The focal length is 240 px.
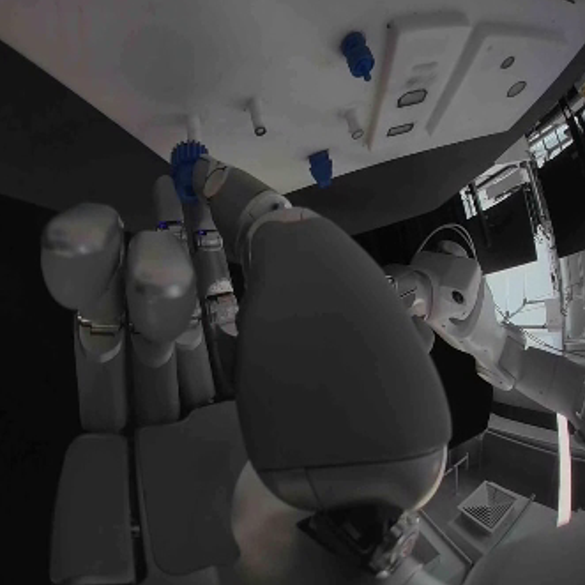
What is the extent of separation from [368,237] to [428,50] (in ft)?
3.865

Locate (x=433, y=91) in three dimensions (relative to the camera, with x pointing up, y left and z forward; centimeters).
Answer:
(11.2, -10.8, 13.2)

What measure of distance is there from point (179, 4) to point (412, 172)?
33.5cm

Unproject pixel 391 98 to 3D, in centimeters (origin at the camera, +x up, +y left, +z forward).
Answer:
(10.3, -7.2, 13.5)

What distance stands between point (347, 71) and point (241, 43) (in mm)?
68

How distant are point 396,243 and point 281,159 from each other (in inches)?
50.44

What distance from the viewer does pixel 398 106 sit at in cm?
14.4

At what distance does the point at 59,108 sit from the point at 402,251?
1452mm

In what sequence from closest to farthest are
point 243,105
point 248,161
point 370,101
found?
point 243,105 < point 370,101 < point 248,161

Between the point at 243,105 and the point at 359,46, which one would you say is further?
the point at 243,105

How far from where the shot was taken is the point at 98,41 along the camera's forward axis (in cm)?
5.2

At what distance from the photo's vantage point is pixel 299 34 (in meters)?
0.087

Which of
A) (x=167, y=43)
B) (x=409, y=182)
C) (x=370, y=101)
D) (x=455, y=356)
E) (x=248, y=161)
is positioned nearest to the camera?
(x=167, y=43)

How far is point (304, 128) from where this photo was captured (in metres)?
0.162

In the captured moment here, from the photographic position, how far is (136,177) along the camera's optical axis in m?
0.156

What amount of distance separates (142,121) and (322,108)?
0.119m

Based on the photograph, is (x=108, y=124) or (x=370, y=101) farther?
(x=370, y=101)

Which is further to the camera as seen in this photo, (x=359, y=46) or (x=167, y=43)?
(x=359, y=46)

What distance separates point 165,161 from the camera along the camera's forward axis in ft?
0.498

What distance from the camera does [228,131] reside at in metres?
0.142

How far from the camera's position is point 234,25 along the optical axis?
7.4cm

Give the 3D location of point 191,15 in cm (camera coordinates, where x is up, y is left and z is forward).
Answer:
(9.0, 3.8, 6.2)

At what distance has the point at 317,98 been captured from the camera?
134 mm
